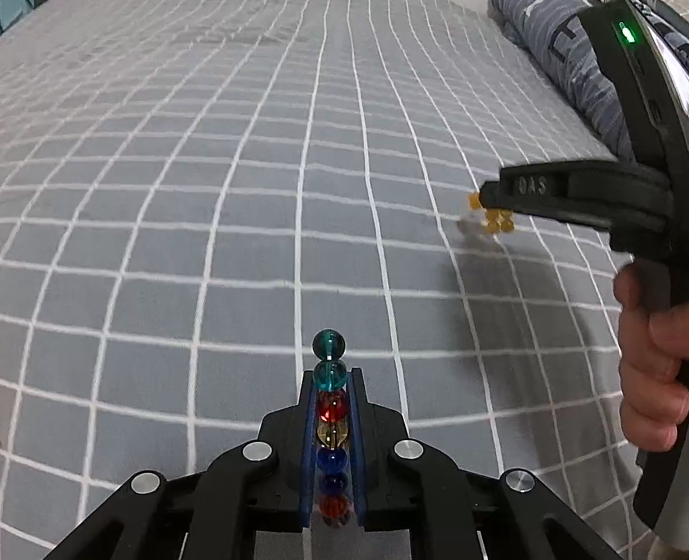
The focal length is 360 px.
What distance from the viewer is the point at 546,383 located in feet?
0.619

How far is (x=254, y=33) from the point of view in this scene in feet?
1.587

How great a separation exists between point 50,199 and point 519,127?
54.8 centimetres

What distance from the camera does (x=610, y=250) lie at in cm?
29.4

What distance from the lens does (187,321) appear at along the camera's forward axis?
0.541 ft

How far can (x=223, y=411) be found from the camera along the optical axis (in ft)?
0.472

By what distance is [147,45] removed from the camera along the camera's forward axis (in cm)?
41.6

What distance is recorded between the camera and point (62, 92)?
0.974 feet

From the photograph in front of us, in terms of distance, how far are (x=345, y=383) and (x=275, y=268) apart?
0.349ft

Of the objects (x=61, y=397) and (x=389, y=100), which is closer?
(x=61, y=397)

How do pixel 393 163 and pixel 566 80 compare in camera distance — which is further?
pixel 566 80

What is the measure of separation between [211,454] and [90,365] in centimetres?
7.5

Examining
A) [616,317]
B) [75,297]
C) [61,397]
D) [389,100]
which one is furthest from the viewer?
[389,100]

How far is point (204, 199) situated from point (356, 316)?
123mm

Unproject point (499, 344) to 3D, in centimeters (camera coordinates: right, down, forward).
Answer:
(9.2, 3.7, 19.7)

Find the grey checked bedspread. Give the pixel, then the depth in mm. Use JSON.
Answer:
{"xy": [228, 195], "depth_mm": 221}

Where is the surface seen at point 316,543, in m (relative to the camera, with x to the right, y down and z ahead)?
(-0.010, 0.105, 0.116)

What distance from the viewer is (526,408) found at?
0.176 m
